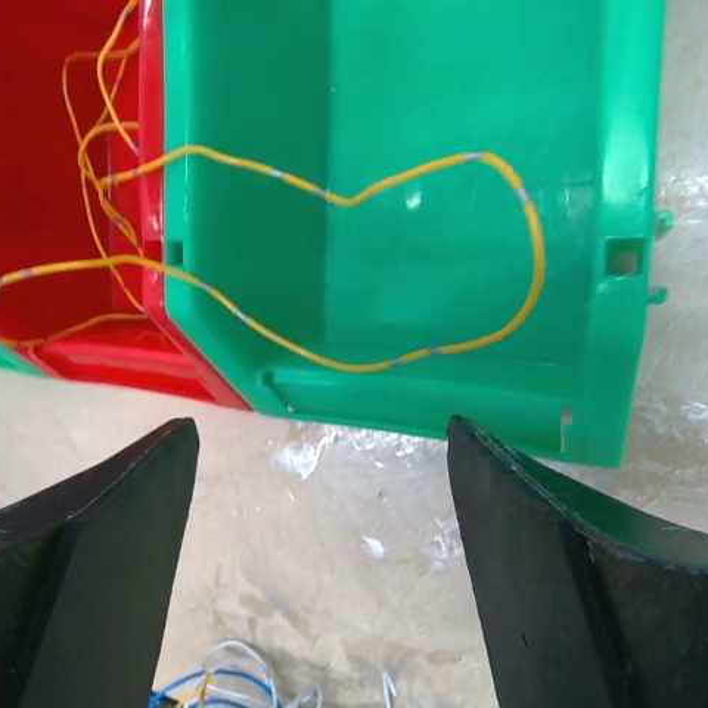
the adjoining green bin at x=344, y=95 from gripper fingertips: 0.13 metres
